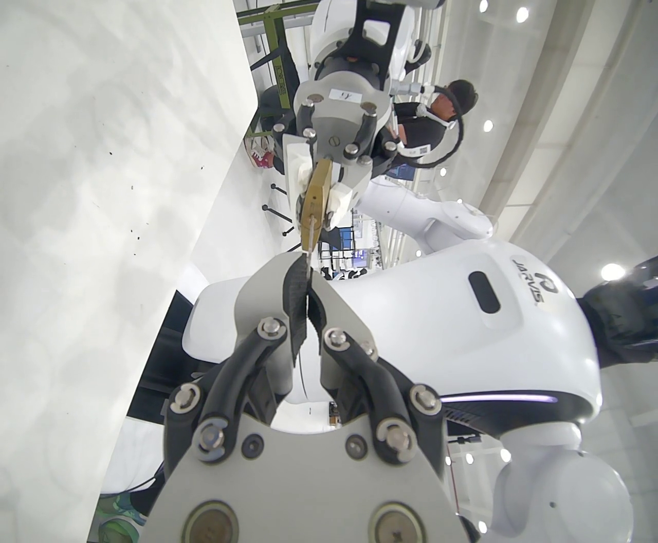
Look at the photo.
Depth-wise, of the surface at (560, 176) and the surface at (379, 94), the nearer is the surface at (379, 94).
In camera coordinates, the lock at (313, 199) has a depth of 14 cm.
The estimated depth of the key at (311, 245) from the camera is 15 cm.
